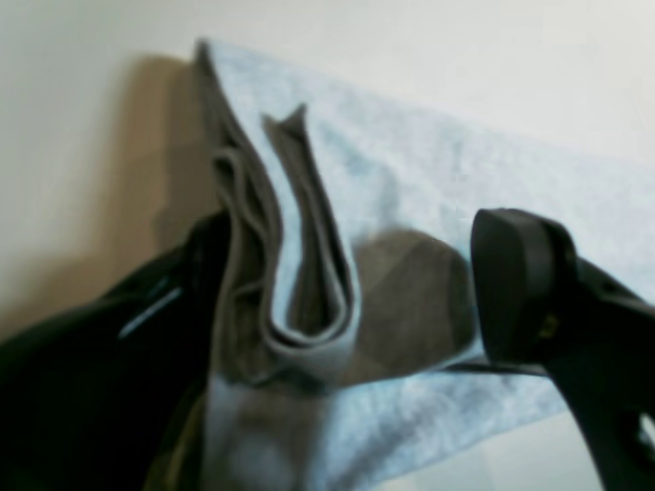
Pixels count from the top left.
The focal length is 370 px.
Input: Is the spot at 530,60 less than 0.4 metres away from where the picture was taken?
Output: Yes
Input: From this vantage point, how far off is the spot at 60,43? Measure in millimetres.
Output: 120
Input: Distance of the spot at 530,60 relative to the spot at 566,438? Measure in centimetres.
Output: 19.2
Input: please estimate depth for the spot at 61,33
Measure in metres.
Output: 0.120
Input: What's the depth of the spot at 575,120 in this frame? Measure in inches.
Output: 7.9
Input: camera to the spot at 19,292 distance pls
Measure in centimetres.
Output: 10.5
